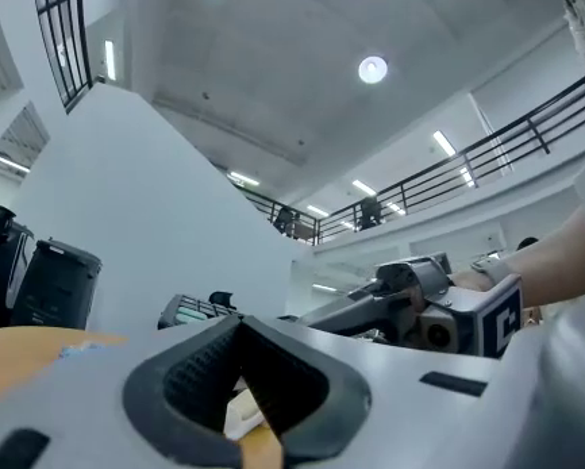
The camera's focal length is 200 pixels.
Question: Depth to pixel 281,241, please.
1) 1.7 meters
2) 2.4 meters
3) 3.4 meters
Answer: 3

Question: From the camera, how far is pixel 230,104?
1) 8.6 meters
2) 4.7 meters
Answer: 2

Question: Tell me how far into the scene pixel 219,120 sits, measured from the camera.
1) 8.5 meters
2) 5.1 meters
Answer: 2

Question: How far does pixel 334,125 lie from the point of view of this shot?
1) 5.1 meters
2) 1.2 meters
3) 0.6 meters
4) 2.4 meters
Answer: 1

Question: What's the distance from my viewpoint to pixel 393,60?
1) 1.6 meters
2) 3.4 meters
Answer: 2

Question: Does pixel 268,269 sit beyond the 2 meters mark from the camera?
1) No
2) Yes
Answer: 2

